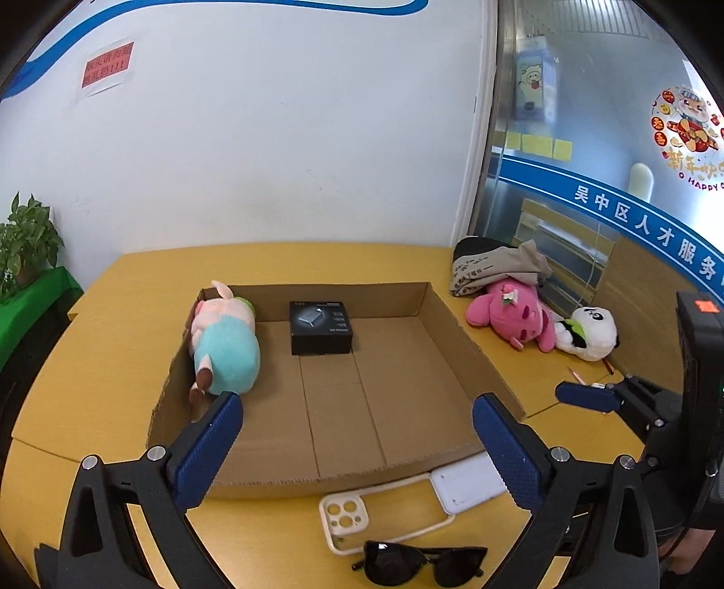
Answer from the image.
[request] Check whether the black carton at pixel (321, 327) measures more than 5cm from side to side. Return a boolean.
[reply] True
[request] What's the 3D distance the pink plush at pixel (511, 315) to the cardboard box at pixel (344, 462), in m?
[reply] 0.443m
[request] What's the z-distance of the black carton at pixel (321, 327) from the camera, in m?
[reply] 0.451m
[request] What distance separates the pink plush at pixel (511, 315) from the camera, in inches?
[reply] 20.7in
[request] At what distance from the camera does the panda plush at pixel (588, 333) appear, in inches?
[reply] 19.5in
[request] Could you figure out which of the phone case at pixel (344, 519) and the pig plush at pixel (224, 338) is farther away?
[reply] The pig plush
